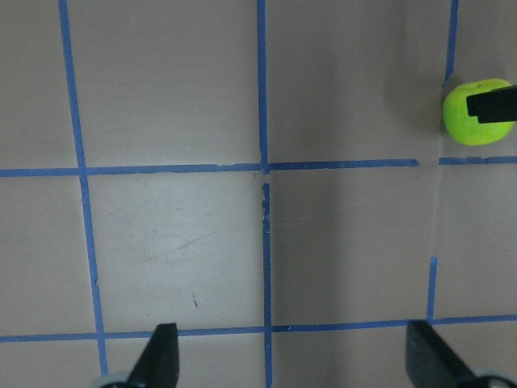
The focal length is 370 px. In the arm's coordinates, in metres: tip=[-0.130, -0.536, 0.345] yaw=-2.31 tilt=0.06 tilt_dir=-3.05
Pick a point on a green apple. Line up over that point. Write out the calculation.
Green apple: at (464, 127)
Going straight down, the gripper lands at: (259, 197)
Gap right in the image ≈ 0.243 m
Gap up in the image ≈ 0.086 m
Image right, in the arm's axes = (cos(yaw), sin(yaw)) = (cos(-2.31), sin(-2.31)) = (-0.674, -0.739)
Image up, in the arm's axes = (-sin(yaw), cos(yaw)) = (0.739, -0.674)
Move = gap right * image right + gap up * image up = 0.243 * (-0.674, -0.739) + 0.086 * (0.739, -0.674) = (-0.100, -0.238) m
New position = tip + move = (-0.130, -0.536) + (-0.100, -0.238) = (-0.230, -0.774) m
Length of the move = sqrt((-0.100)^2 + (-0.238)^2) = 0.258 m
Lined up before the move (within 0.02 m)? 0.258 >= 0.02, so no
